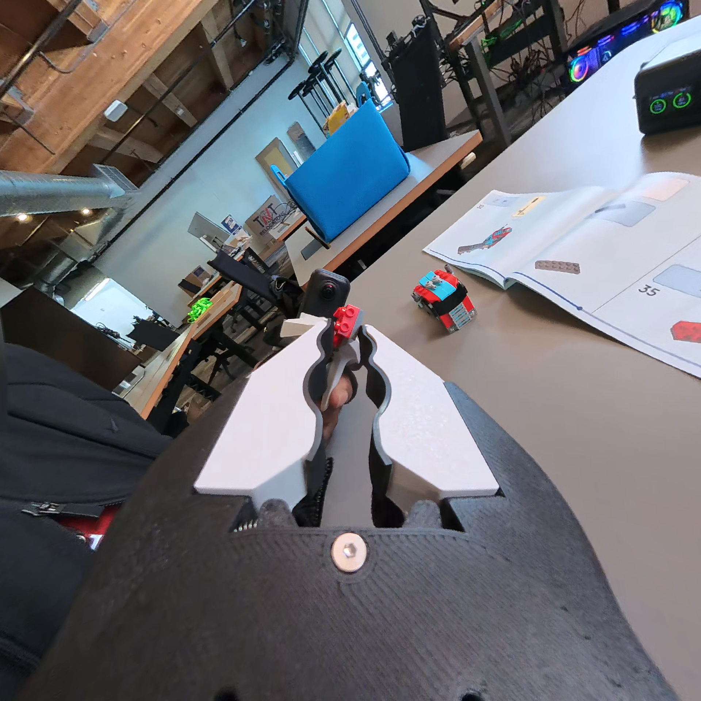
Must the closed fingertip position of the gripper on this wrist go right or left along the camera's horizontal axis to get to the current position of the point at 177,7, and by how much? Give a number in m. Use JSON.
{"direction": "left", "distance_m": 1.820}

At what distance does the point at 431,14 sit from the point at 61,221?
6.009 m

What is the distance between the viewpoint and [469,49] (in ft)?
6.377

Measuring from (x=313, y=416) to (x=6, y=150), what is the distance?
17.847 ft

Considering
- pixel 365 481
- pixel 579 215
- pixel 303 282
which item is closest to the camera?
pixel 365 481

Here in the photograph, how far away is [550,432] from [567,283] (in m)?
0.119

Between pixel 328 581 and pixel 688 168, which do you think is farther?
pixel 688 168

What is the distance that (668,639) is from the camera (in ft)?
0.364

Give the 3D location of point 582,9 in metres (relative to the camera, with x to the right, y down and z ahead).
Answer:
(1.614, -2.371, 2.046)

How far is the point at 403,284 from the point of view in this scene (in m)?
0.421

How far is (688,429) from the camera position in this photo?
0.144 meters

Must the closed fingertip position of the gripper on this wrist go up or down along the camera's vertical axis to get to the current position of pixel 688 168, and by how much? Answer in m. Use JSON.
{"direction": "up", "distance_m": 0.138}

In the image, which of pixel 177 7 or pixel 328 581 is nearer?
pixel 328 581

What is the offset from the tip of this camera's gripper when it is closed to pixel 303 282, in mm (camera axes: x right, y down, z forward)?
(-162, -223, 877)

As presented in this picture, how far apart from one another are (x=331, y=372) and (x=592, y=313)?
0.189 meters

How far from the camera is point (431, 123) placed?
3.857ft

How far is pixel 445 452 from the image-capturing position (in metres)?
0.073

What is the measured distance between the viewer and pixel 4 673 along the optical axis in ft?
0.426

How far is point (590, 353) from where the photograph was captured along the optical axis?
7.78 inches

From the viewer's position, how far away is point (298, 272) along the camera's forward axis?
117.6 centimetres

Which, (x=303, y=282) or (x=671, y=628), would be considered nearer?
(x=671, y=628)

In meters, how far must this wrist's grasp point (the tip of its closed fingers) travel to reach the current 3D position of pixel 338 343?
0.013

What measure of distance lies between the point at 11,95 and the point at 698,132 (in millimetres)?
5267

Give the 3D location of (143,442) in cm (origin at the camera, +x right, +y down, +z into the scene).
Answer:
(-19.0, 8.4, 26.9)

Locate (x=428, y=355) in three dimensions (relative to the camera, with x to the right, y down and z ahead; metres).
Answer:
(0.078, 0.005, 0.294)

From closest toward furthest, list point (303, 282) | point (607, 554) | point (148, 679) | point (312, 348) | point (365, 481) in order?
point (148, 679)
point (312, 348)
point (607, 554)
point (365, 481)
point (303, 282)

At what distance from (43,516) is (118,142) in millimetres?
6223
